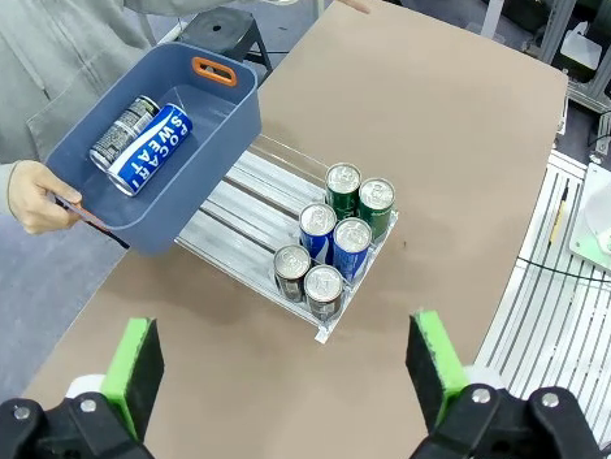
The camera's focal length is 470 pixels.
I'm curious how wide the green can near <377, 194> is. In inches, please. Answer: 1.8 inches
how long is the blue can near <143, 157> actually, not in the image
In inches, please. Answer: 5.8 inches
